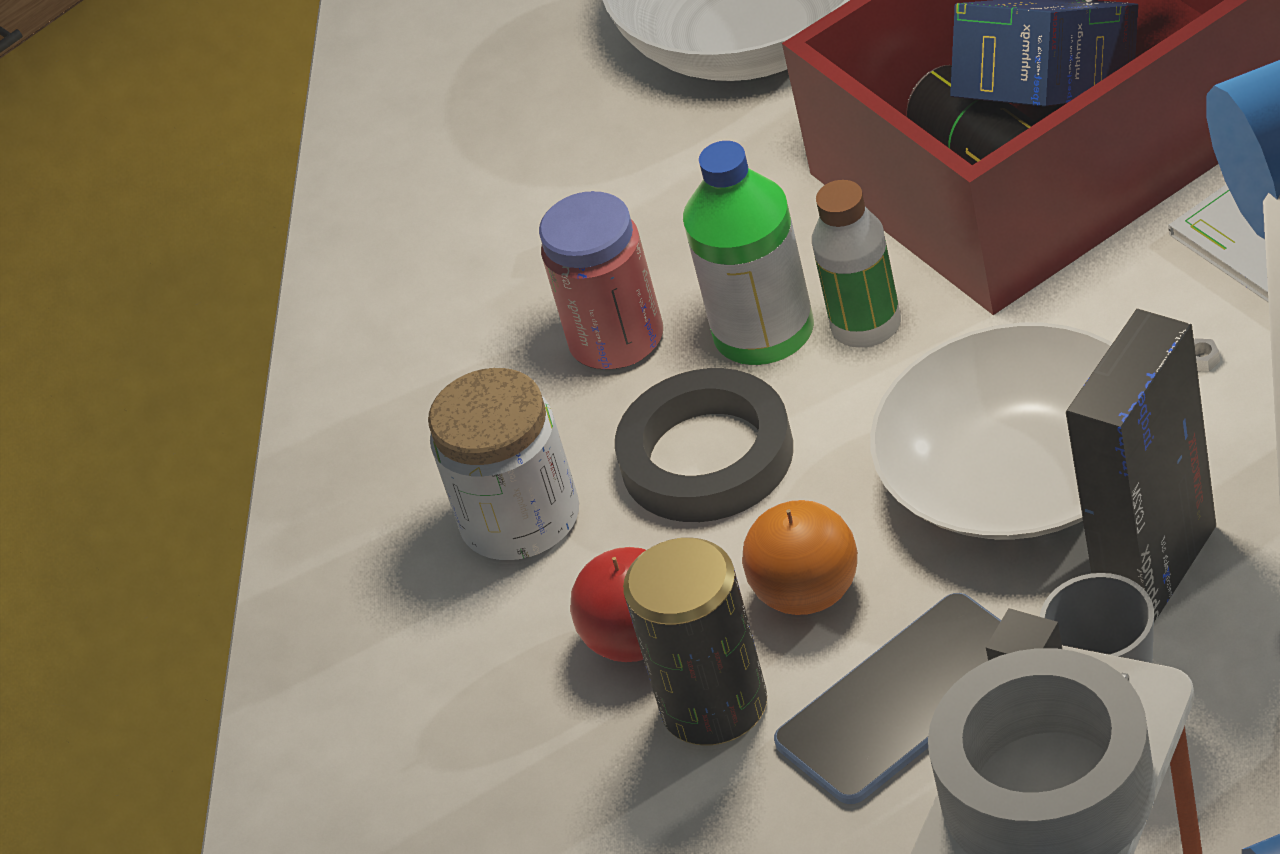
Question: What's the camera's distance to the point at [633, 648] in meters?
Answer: 2.20m.

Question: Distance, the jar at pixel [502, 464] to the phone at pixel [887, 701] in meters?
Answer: 0.28m.

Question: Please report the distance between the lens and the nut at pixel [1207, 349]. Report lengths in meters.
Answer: 2.31m.

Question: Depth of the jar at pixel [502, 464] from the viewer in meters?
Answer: 2.25m.

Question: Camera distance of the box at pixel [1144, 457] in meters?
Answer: 2.09m.

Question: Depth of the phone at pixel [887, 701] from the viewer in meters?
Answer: 2.16m.

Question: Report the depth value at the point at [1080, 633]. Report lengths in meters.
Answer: 2.12m.

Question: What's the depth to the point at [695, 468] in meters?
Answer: 2.34m.

